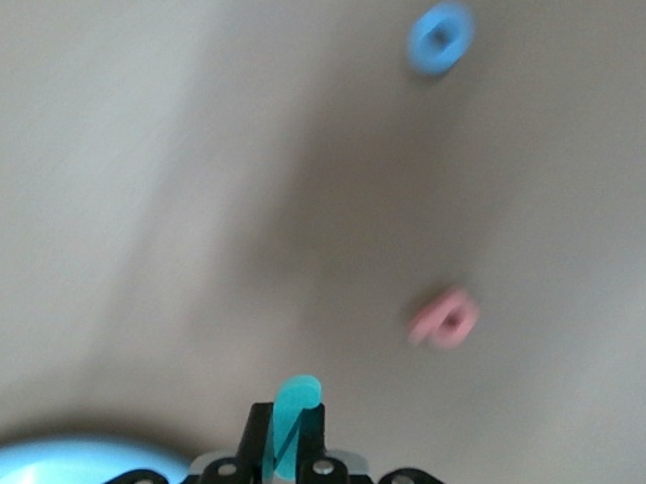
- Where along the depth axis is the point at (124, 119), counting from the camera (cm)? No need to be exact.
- 21 centimetres
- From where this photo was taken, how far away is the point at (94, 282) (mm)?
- 225 millimetres
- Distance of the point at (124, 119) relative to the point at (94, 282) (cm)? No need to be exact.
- 8 centimetres
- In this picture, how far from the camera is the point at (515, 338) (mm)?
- 266 millimetres
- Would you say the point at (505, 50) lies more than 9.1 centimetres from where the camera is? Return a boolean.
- True
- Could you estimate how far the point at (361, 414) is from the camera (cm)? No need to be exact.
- 27 centimetres
